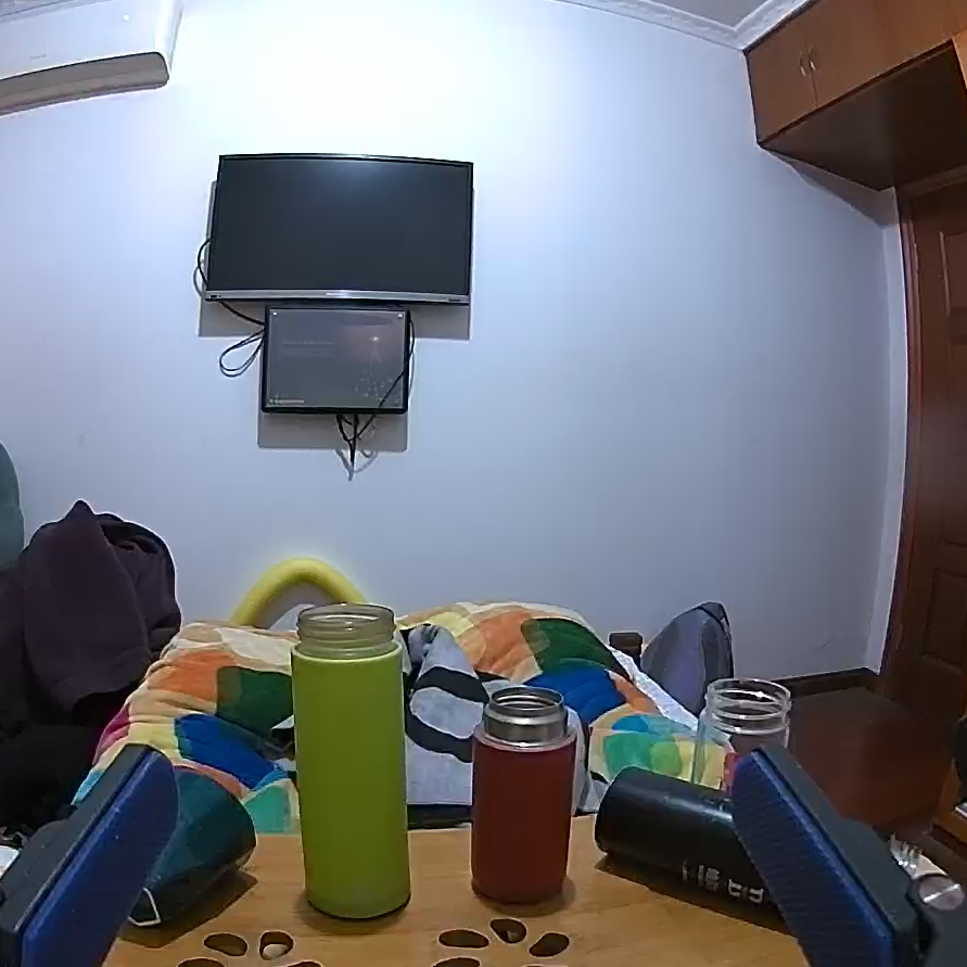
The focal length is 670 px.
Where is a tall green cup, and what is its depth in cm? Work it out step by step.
Location: (350, 748)
Opposite edges: (297, 763), (404, 760)
Size in the image = √((404 − 297)² + (763 − 760)²) = 107 px
Physical size ≈ 6.0 cm
Depth = focal length × physical size / size in the image = 670 × 6.0 / 107 = 37.6 cm
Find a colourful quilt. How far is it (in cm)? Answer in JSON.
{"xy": [217, 694], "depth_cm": 88.2}
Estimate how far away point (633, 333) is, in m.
1.961
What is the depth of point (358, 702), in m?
0.343
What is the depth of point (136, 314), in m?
1.675
